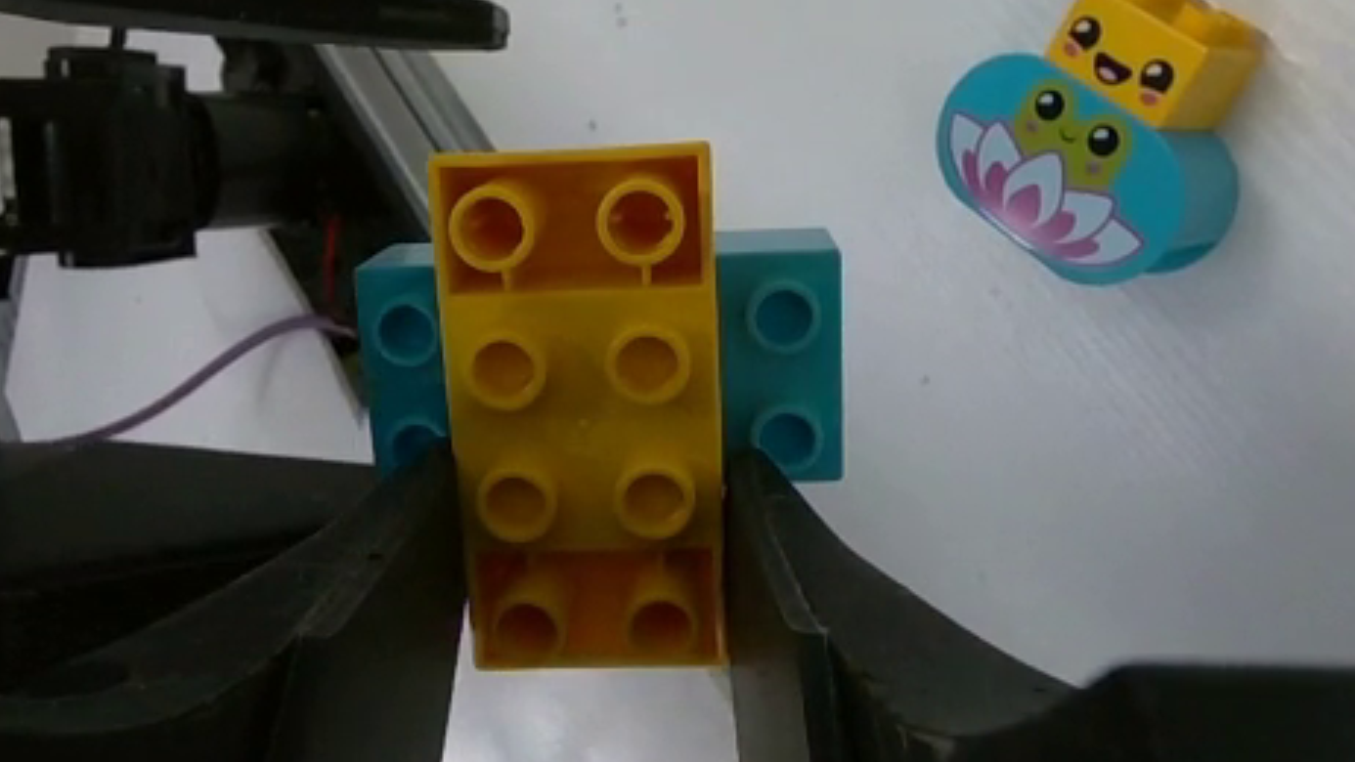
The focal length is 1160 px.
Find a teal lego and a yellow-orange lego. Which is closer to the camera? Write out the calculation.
Teal lego: at (781, 274), depth: about 14.1 cm
Yellow-orange lego: at (1174, 60), depth: about 23.6 cm
Comparison: 14.1 < 23.6
Closer: teal lego
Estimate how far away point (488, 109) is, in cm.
45.9
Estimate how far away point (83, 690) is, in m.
0.069
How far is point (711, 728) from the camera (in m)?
0.396
